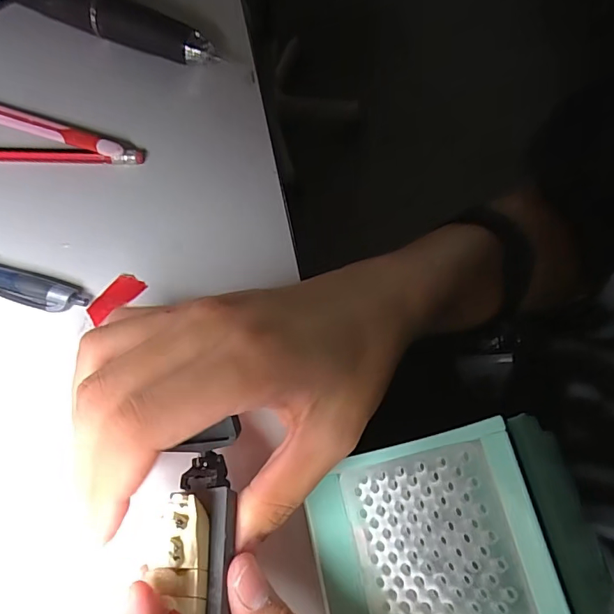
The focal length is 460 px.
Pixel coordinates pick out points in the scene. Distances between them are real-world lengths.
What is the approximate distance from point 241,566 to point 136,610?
1.57 inches

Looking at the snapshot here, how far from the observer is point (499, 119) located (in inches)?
73.20

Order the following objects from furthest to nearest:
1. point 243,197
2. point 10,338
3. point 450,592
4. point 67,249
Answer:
point 243,197, point 67,249, point 10,338, point 450,592

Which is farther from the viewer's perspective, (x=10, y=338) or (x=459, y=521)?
(x=10, y=338)

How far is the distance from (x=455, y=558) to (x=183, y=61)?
0.307m

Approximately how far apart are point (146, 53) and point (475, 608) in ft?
1.120

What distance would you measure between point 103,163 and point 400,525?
24.6cm

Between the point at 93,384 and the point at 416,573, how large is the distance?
0.137m

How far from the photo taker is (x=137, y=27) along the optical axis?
0.966 ft

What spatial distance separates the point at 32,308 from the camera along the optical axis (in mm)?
224

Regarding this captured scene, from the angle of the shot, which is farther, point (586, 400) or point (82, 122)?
point (586, 400)

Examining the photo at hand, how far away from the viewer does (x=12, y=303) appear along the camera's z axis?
22.4 cm

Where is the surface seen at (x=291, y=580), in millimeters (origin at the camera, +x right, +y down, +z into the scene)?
(-7, 119, 188)

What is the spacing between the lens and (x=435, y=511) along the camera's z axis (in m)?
0.170

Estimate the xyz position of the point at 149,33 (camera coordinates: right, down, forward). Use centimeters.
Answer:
(-9.8, -16.4, 29.5)

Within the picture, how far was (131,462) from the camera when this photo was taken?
130 mm

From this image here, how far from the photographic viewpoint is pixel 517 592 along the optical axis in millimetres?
148

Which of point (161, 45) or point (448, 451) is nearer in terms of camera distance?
point (448, 451)

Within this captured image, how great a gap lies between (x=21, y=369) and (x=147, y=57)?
0.696 ft

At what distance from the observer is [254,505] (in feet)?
0.526

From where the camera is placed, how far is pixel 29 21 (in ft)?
1.022

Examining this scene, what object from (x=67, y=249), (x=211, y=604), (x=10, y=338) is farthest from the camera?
(x=67, y=249)

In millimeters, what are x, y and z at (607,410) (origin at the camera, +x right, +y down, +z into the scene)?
(190, 70, 323)
